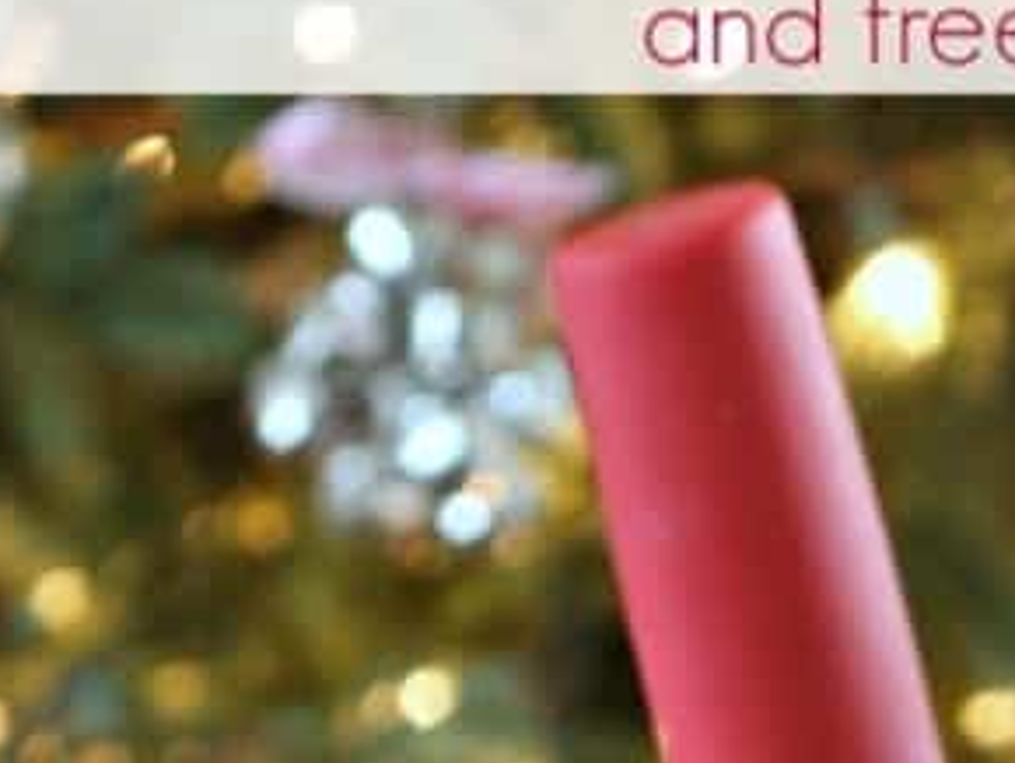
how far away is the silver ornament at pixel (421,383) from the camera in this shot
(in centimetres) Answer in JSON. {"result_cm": 191}
